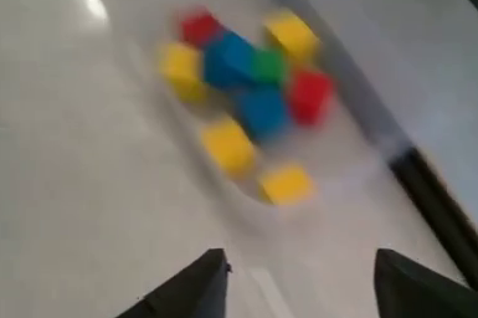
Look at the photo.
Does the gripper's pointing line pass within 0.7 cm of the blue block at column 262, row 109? No
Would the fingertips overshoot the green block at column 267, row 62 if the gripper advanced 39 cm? Yes
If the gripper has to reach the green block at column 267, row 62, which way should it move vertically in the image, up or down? up
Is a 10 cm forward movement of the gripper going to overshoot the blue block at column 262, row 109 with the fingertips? No
